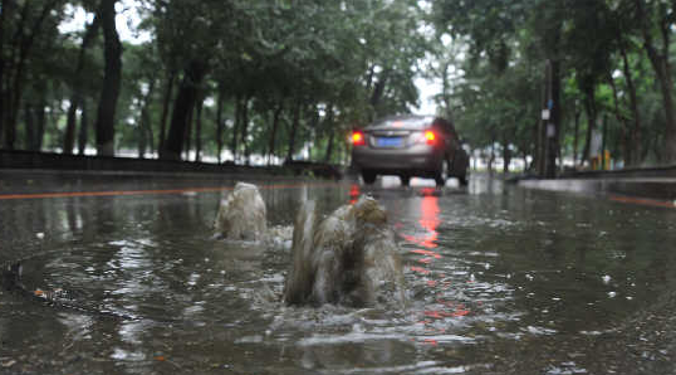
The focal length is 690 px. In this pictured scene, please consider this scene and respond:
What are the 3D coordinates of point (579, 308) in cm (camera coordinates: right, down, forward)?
(102, 51, 288)

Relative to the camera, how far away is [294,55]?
22.4 meters

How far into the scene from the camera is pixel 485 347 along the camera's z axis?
225 cm

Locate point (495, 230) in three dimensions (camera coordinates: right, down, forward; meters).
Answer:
(1.47, 0.40, 6.39)

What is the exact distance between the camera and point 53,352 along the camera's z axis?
211cm

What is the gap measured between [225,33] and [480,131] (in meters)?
37.4

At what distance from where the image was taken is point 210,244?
194 inches

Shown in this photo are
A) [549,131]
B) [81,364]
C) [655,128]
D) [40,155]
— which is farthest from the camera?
[655,128]

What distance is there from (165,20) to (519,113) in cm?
2592

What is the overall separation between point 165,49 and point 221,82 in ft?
22.8

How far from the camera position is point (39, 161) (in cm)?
1436

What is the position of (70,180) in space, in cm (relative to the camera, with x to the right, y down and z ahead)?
(-566, -15, 1470)

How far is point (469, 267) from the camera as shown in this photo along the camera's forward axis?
3.98m

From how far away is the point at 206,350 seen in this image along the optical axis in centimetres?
217

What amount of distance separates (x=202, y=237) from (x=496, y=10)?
54.6 feet

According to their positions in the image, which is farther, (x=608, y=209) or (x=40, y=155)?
(x=40, y=155)

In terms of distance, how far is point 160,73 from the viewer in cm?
3184

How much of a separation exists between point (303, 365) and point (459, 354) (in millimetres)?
508

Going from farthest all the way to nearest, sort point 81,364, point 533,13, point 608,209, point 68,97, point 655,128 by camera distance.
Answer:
point 655,128, point 68,97, point 533,13, point 608,209, point 81,364

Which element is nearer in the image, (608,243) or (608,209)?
(608,243)

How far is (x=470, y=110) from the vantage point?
4927 cm

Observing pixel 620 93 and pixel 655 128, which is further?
pixel 655 128

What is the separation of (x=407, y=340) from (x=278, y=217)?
5.63m
